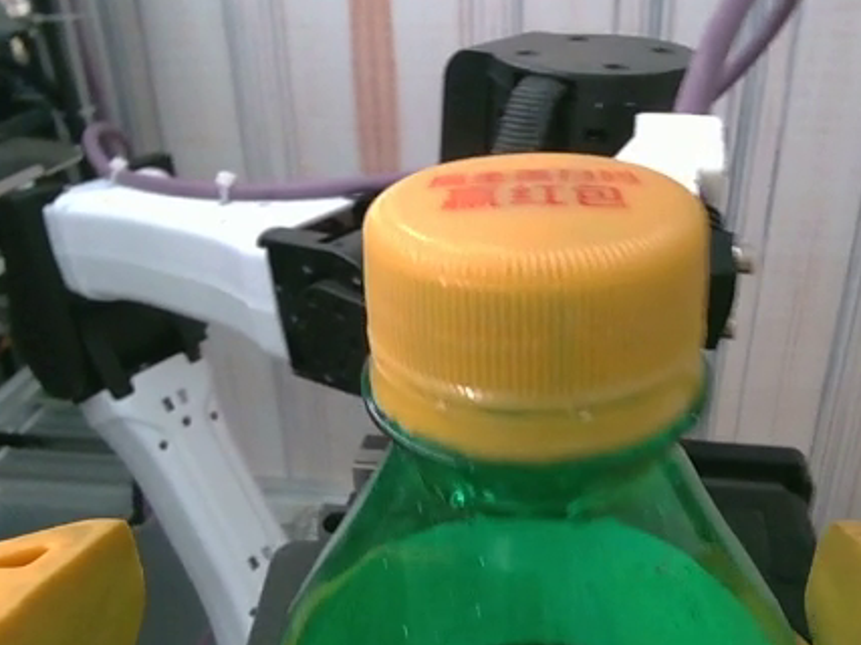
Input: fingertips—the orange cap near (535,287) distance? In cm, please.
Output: 4.9
